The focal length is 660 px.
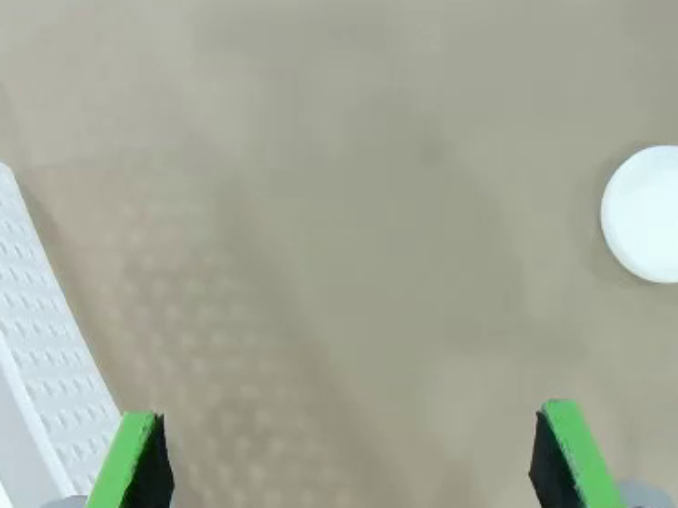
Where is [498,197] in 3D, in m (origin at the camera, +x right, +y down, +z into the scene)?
(0.062, -0.022, 0.251)

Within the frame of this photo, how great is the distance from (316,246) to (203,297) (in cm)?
5.0

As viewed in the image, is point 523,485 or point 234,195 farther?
point 234,195

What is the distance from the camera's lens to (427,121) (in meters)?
0.257

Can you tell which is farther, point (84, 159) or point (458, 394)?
point (84, 159)

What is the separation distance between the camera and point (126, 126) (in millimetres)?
273

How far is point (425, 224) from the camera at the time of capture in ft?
0.830

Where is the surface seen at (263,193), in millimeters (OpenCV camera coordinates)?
(-30, -24, 262)

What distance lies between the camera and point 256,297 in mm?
258

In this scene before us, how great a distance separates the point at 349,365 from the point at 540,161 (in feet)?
0.359

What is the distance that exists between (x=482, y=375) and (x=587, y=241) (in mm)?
67

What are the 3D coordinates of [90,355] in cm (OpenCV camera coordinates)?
(-10.6, 4.4, 26.5)

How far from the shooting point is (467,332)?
9.72 inches

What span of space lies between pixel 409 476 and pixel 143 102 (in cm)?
19.0

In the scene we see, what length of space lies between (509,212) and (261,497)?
14.9cm

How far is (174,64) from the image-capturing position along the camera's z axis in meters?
0.273

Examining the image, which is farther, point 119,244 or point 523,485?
point 119,244

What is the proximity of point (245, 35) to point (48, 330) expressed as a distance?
0.147 metres

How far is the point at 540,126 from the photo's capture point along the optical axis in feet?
0.825

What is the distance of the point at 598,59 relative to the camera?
0.251 m

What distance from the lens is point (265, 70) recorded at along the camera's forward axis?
0.877 feet
